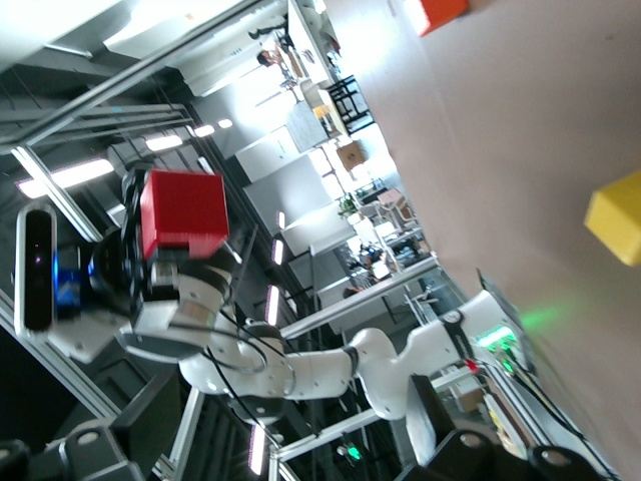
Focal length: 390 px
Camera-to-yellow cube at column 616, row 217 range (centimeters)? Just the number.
28.7
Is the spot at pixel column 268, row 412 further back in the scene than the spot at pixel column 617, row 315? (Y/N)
Y
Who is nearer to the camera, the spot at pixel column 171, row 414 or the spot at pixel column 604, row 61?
spot at pixel column 171, row 414
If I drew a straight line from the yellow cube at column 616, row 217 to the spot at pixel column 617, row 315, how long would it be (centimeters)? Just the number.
23.1
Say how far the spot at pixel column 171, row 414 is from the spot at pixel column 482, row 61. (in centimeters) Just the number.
50.0
